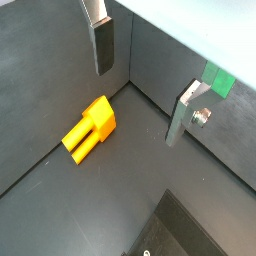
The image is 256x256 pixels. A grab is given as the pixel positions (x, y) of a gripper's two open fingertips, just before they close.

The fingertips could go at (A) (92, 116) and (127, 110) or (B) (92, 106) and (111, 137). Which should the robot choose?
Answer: B

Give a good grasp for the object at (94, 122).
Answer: [[71, 121], [91, 150]]

